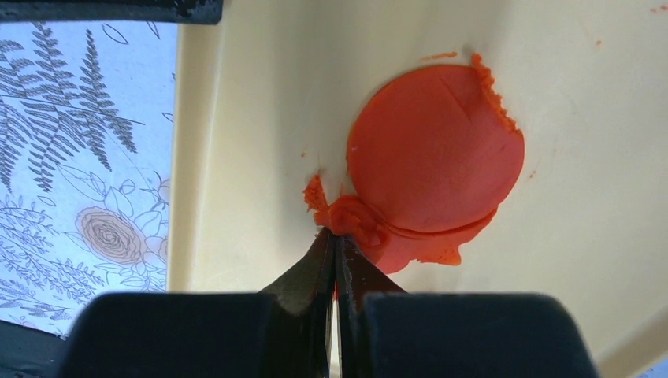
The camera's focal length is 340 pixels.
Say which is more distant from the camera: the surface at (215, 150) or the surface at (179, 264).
Seen from the camera, of the surface at (215, 150) and the surface at (179, 264) the further one is the surface at (179, 264).
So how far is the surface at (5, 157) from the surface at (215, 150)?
The surface at (5, 157) and the surface at (215, 150) are 113 mm apart.
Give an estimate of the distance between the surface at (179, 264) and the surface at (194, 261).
The vector from the surface at (179, 264) to the surface at (194, 261) has a length of 8 mm.
